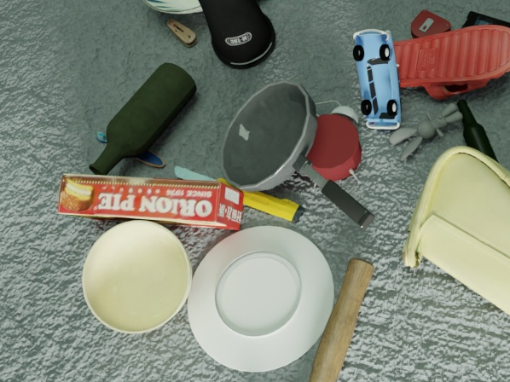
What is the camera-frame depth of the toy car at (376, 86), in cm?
116.0
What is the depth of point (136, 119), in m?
1.169
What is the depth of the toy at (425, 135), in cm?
115.3
